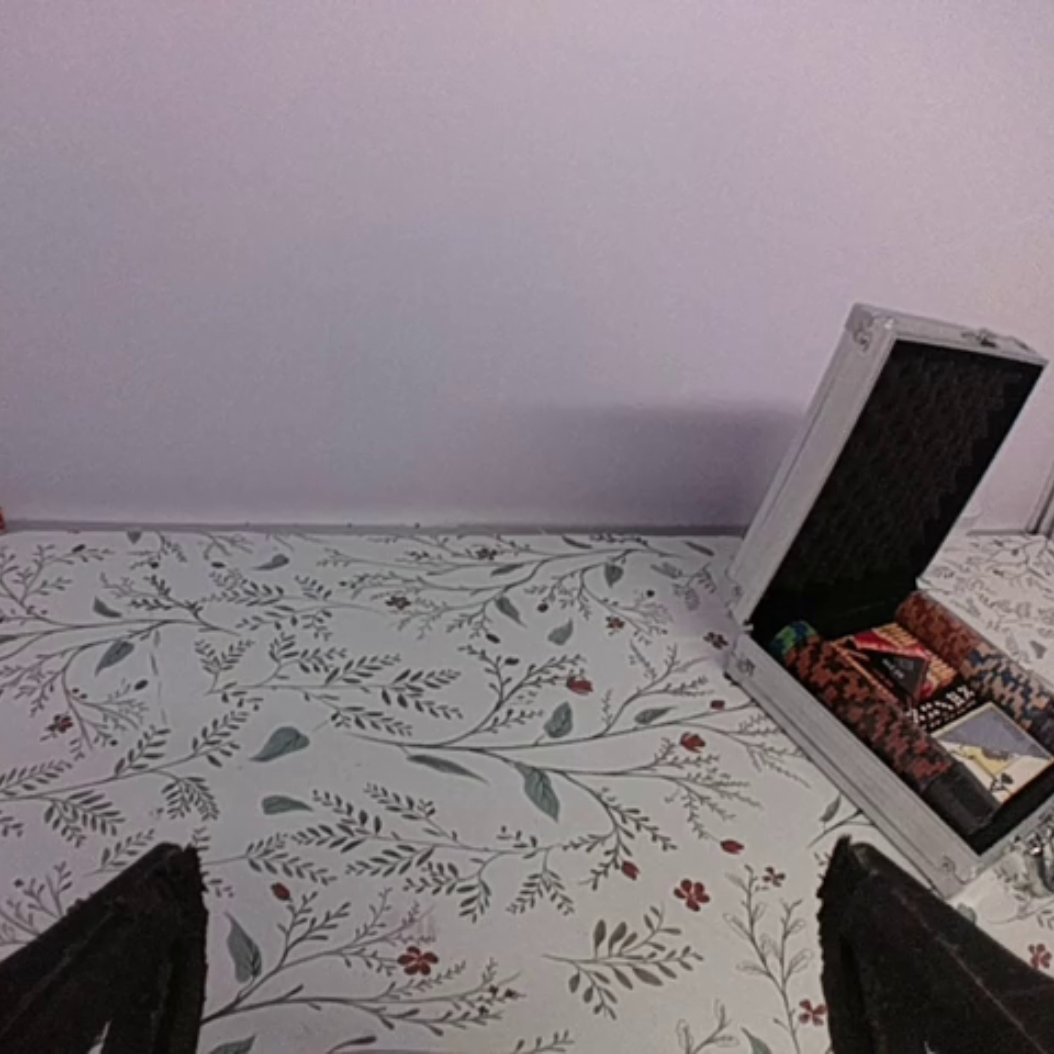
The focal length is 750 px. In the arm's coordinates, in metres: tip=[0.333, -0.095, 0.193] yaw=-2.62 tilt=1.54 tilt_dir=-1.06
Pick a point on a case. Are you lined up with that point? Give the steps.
Case: pixel (921, 396)
Going straight down, the gripper lands: below the picture
Error right in the picture ≈ 0.230 m
Error up in the picture ≈ 0.305 m
Picture right, in the arm's axes = (cos(yaw), sin(yaw)) = (cos(-2.62), sin(-2.62)) = (-0.867, -0.498)
Picture up, in the arm's axes = (-sin(yaw), cos(yaw)) = (0.498, -0.867)
Move = error right · picture right + error up · picture up = 0.230 · (-0.867, -0.498) + 0.305 · (0.498, -0.867) = (-0.048, -0.379) m
Goal = tip + move = (0.333, -0.095) + (-0.048, -0.379) = (0.285, -0.474) m
Distance to move = √((-0.048)² + (-0.379)²) = 0.382 m
Lined up (within 0.02 m)? 0.382 ≥ 0.02, so no
